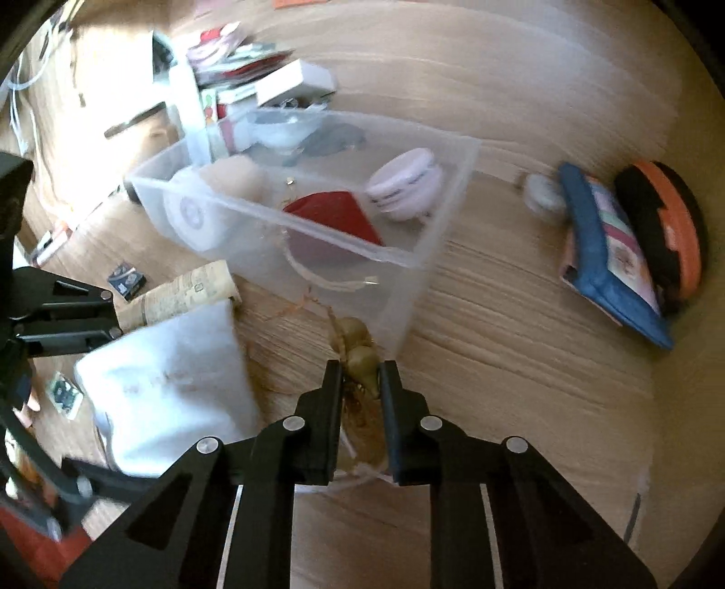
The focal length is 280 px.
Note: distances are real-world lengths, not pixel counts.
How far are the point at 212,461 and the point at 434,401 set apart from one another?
4.60 inches

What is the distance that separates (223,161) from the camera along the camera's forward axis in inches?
6.91

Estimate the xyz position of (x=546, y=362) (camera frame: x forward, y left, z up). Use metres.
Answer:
(0.153, -0.127, -0.041)

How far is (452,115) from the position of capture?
0.264 metres

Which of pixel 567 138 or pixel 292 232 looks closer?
pixel 292 232

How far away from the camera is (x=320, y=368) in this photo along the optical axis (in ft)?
0.502

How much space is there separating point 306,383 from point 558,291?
20.7 centimetres

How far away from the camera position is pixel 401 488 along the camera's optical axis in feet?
0.373

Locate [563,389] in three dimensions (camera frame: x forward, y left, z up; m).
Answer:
(0.141, -0.135, -0.058)

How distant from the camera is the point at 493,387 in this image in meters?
0.146

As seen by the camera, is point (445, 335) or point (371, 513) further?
point (445, 335)

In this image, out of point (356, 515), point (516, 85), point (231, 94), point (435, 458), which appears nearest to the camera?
point (435, 458)

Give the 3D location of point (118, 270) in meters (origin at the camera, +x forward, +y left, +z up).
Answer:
(0.188, 0.222, 0.028)

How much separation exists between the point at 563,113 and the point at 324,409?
35.5cm

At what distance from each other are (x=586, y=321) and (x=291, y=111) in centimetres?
33.0

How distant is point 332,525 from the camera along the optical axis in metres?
0.101

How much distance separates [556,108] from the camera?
0.630ft

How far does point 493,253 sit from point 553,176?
16.9 centimetres

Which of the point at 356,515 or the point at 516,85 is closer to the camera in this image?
the point at 356,515

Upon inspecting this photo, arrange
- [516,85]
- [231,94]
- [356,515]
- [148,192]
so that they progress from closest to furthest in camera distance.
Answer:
1. [356,515]
2. [148,192]
3. [516,85]
4. [231,94]

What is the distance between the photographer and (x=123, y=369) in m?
0.114

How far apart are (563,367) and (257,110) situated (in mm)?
370

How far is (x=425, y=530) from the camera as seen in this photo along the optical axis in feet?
0.324
